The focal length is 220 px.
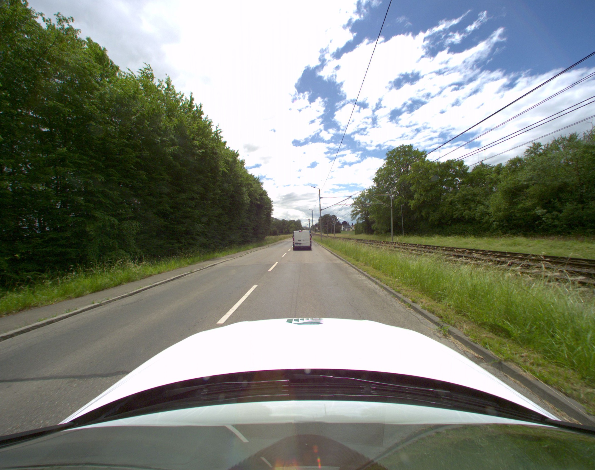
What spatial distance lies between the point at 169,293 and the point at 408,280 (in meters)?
6.75

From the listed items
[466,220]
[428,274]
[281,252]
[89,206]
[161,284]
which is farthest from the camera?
[466,220]

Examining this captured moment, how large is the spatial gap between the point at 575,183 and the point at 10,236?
3528 cm

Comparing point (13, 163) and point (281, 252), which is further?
point (281, 252)

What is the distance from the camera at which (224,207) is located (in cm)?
2567

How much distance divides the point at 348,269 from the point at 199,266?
778cm

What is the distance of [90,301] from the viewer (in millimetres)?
5787

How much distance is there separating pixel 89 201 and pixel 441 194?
36.9m

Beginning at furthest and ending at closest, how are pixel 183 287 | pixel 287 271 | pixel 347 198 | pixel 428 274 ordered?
pixel 347 198
pixel 287 271
pixel 183 287
pixel 428 274

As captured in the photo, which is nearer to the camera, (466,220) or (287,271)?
(287,271)

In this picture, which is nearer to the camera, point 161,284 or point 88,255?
point 161,284

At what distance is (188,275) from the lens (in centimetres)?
916

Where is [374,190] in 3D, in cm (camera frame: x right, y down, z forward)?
(1622, -947, 4958)

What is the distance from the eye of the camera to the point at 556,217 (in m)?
19.8

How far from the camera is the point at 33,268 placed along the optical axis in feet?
27.1

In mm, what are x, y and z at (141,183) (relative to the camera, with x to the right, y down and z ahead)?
(-9410, -2946, 13120)

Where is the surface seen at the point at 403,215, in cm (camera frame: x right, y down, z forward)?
(2086, -362, 4572)

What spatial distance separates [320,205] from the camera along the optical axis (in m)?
35.8

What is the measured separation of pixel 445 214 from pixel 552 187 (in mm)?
11589

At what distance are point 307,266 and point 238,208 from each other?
22142 millimetres

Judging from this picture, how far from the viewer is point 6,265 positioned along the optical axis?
24.2 ft

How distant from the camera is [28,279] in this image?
8.10 metres

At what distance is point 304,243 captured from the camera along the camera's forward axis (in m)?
21.1
